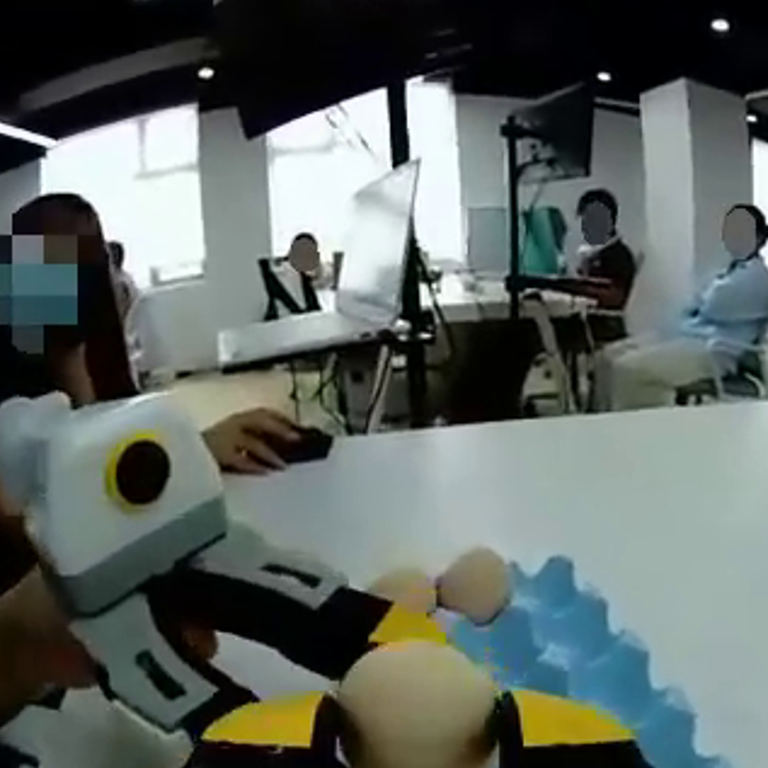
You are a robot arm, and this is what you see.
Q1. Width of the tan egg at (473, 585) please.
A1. My estimate is 0.04 m.

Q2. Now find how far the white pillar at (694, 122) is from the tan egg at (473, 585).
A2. Around 4.39 m.

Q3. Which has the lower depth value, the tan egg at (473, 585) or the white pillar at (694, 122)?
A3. It looks like the tan egg is nearer.

